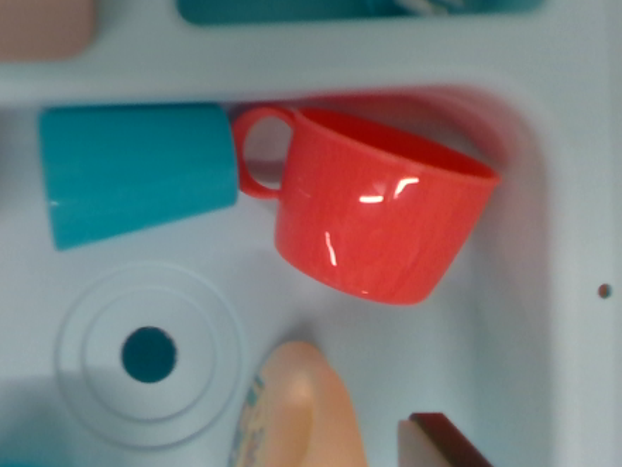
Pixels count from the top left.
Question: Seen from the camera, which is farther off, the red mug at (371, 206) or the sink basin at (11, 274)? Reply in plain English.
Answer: From the camera's viewpoint, the farther of the red mug at (371, 206) and the sink basin at (11, 274) is the sink basin.

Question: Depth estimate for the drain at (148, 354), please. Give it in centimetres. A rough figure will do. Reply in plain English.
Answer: The camera is separated from the drain at (148, 354) by 28cm.

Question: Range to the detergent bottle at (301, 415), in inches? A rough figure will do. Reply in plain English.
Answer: Seen from the camera, the detergent bottle at (301, 415) lies at a depth of 9in.

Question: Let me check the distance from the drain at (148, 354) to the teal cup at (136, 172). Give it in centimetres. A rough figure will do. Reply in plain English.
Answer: The teal cup at (136, 172) lies at a distance from the drain at (148, 354) of about 7cm.

